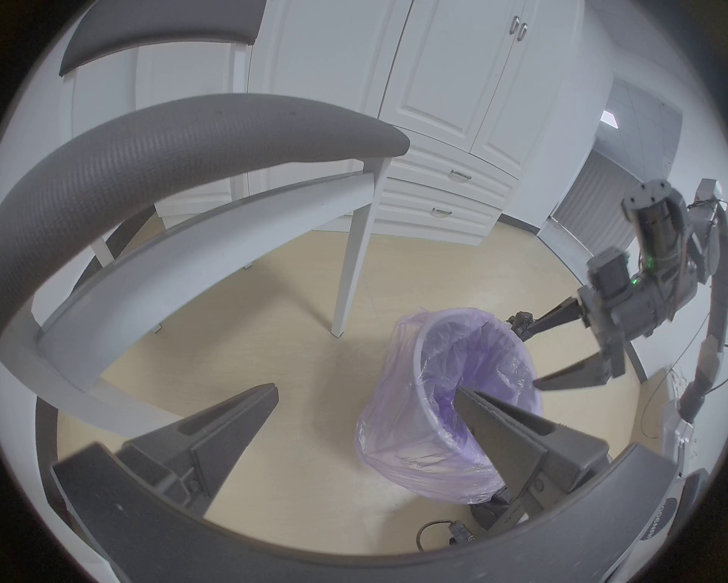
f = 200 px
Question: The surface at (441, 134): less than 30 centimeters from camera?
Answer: no

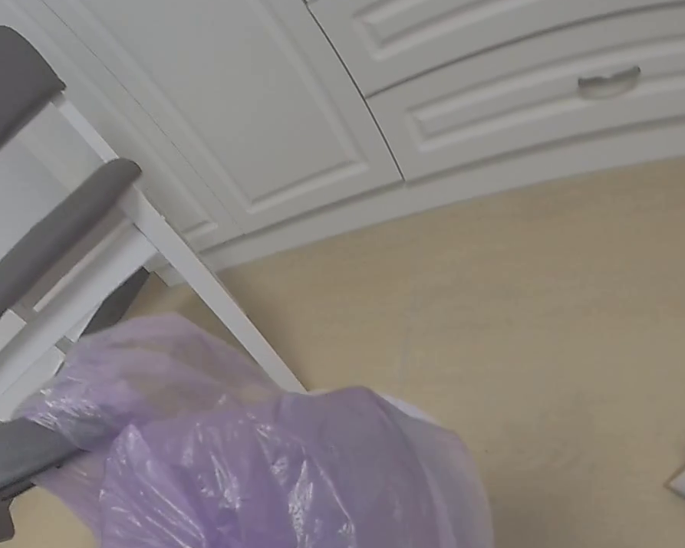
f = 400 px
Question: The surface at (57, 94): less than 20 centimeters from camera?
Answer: no

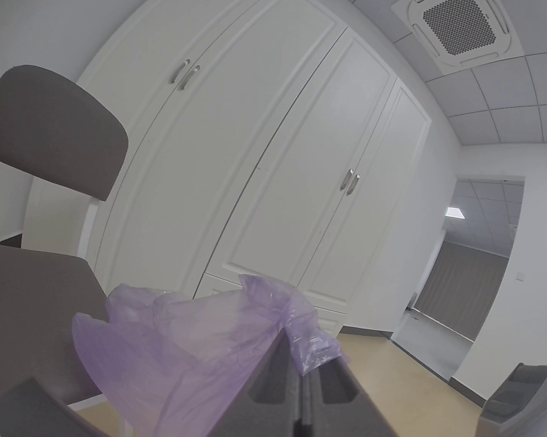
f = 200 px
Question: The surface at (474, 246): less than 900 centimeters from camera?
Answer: yes

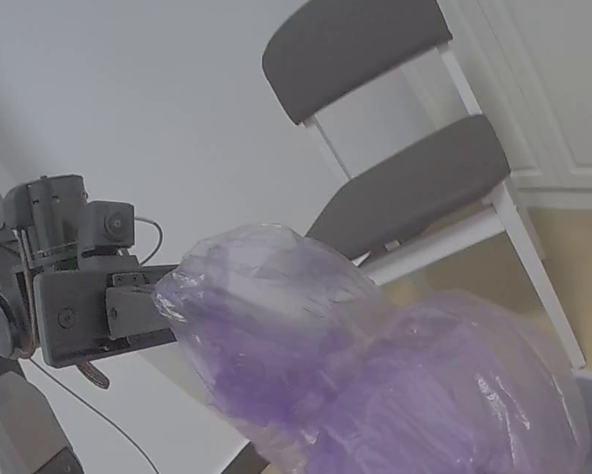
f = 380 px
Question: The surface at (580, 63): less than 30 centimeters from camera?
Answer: no

